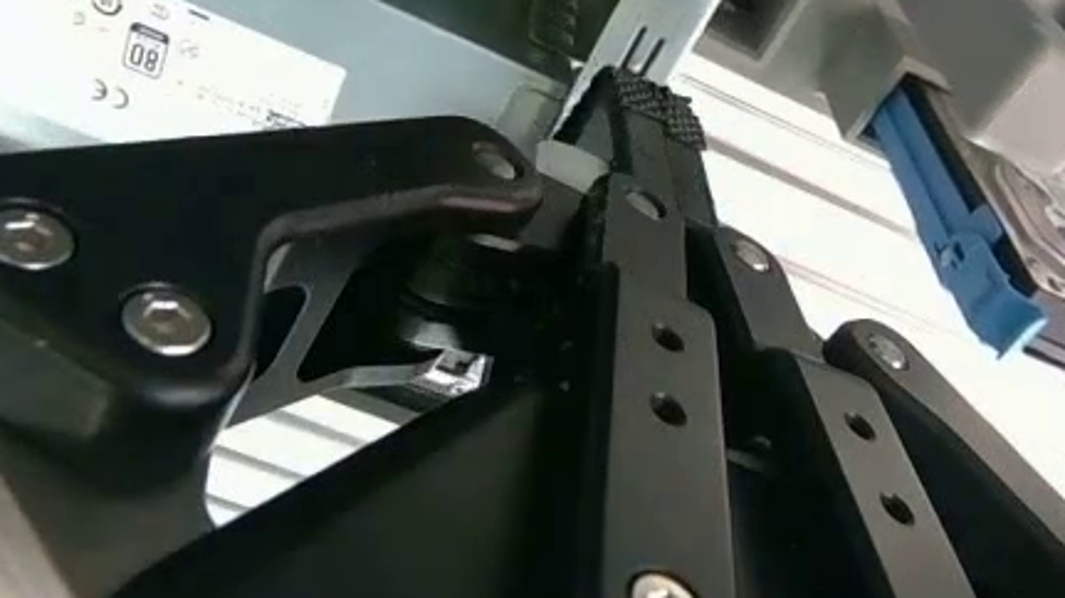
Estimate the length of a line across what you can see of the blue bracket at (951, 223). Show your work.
Real size ≈ 2.1 cm
Edges: (922, 238), (986, 206)
Size in the image = √((986 - 922)² + (238 - 206)²) = 72 px
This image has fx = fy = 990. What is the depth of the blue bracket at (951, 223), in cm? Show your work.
Depth = focal length × real size / size in the image = 990 × 2.1 / 72 = 28.9 cm
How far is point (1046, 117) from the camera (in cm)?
22.9
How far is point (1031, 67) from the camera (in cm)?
22.3
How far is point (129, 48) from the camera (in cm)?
21.6
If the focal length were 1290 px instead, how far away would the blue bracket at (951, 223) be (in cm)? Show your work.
Depth = focal length × real size / size in the image = 1290 × 2.1 / 72 = 37.6 cm
